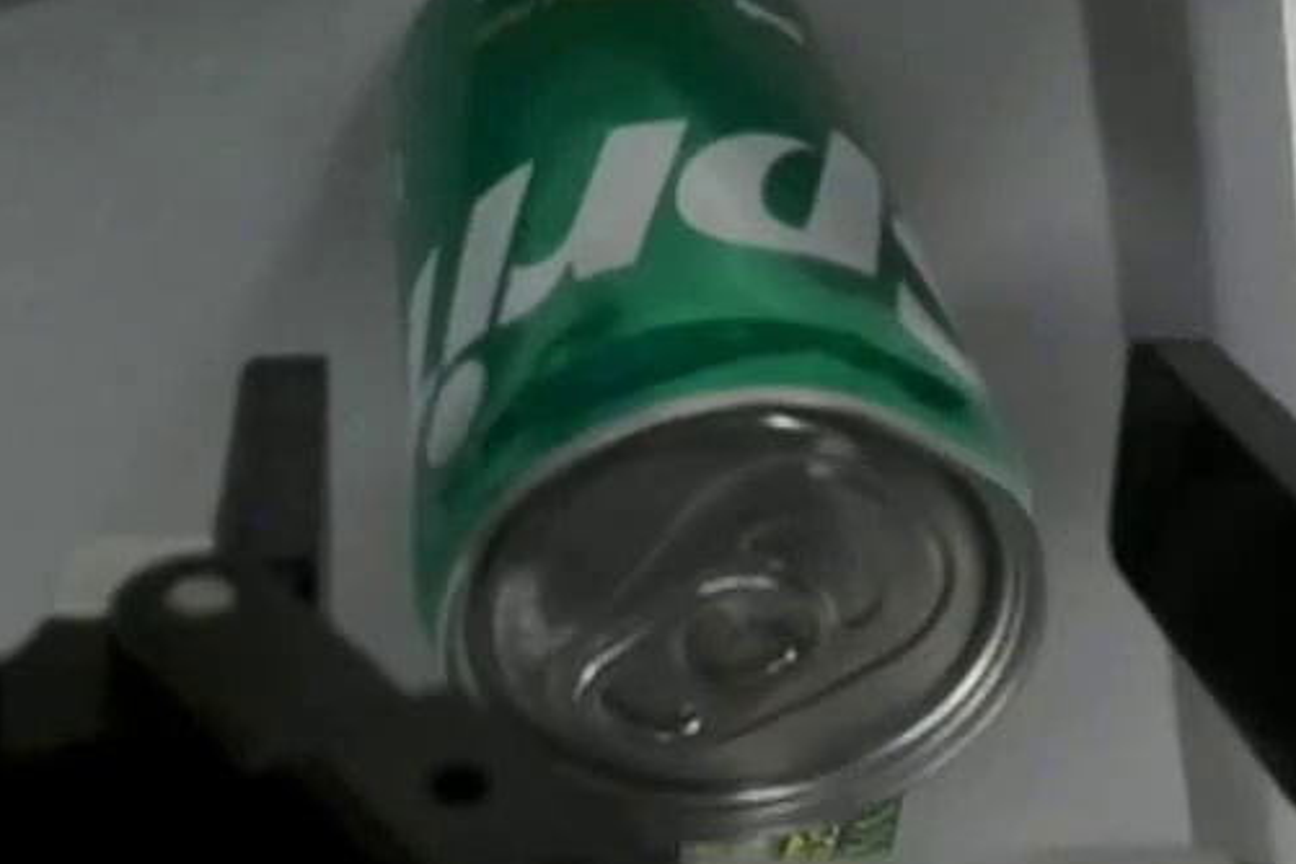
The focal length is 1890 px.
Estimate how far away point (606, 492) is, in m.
0.16
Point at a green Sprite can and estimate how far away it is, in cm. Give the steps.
Location: (728, 549)
Opposite edges: (415, 513), (927, 278)
Apparent size = sqrt((927 - 415)^2 + (513 - 278)^2) = 563 px
True size: about 5.2 cm
Distance from the camera = focal length * true size / apparent size = 1890 * 5.2 / 563 = 17.5 cm
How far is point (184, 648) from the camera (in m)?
0.11
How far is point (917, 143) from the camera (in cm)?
26.2
